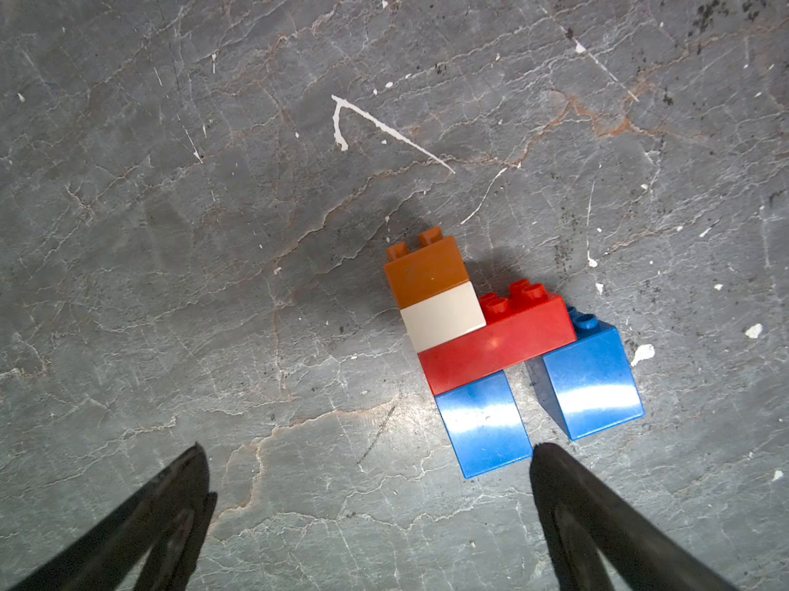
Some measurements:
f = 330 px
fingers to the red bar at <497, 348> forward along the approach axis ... 2 in.
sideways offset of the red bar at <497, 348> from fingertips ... Right by 2 in.
